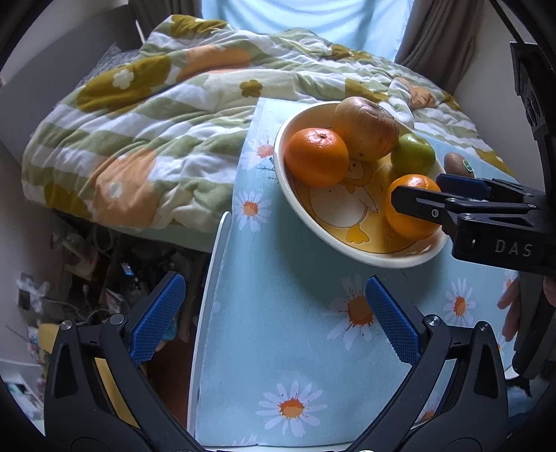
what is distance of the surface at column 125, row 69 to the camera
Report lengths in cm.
Roughly 44cm.

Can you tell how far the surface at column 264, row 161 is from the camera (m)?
Roughly 0.22m.

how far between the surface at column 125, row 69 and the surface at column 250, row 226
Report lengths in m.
Roughly 0.71m.

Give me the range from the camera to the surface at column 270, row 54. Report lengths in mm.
Roughly 641mm.

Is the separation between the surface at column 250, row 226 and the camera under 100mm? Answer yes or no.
No.

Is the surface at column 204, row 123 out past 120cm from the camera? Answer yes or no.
No.

